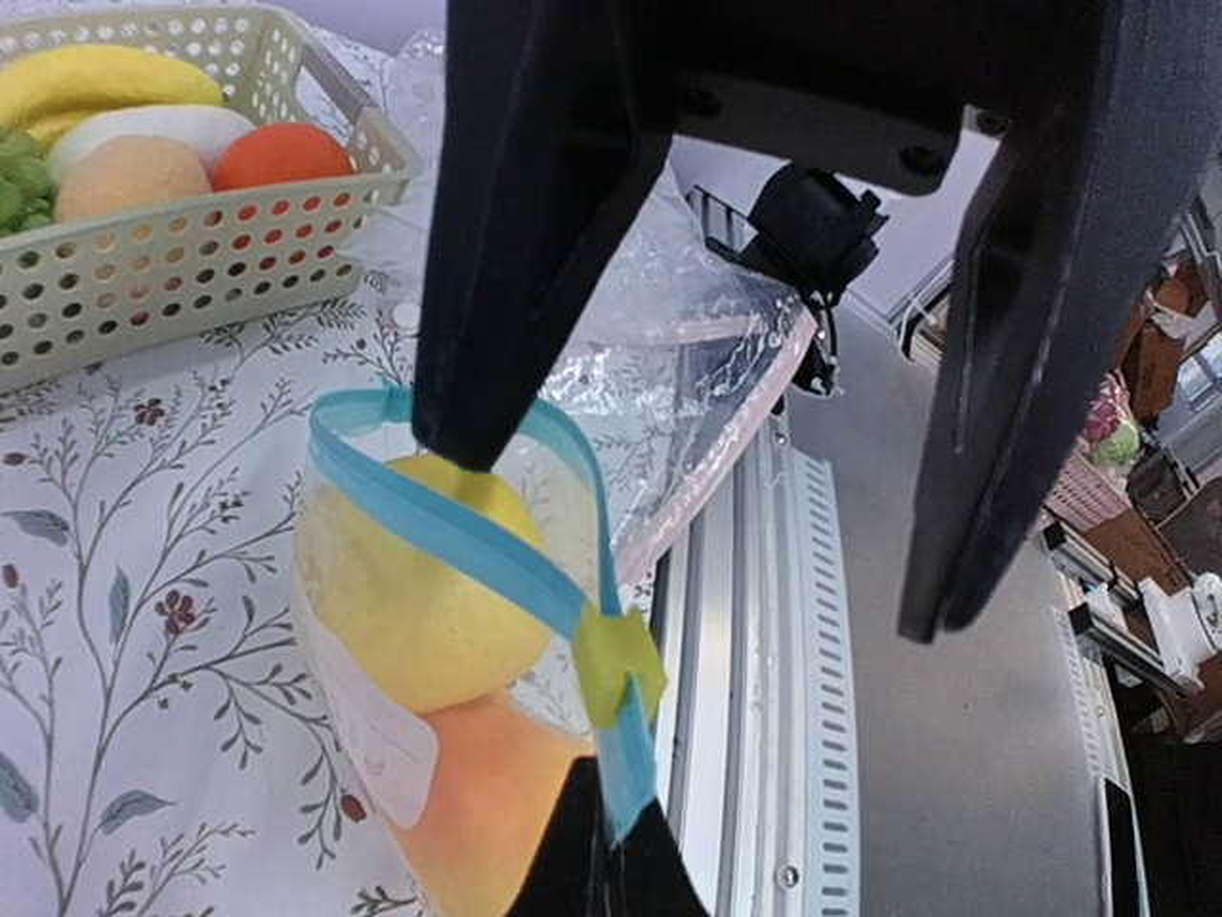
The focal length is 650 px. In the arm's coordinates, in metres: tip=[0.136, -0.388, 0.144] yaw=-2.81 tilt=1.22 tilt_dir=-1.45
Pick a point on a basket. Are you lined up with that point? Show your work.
Basket: pixel (104, 287)
Spot straight below the gripper: (412, 838)
Offset right in the picture ≈ -0.166 m
Offset up in the picture ≈ 0.149 m
Picture right, in the arm's axes = (cos(yaw), sin(yaw)) = (cos(-2.81), sin(-2.81)) = (-0.946, -0.326)
Picture up, in the arm's axes = (-sin(yaw), cos(yaw)) = (0.326, -0.946)
Move = offset right × picture right + offset up × picture up = -0.166 × (-0.946, -0.326) + 0.149 × (0.326, -0.946) = (0.206, -0.087) m
New position = tip + move = (0.136, -0.388) + (0.206, -0.087) = (0.342, -0.475) m
Distance to move = √(0.206² + (-0.087)²) = 0.224 m
Lined up (within 0.02 m)? 0.224 ≥ 0.02, so no
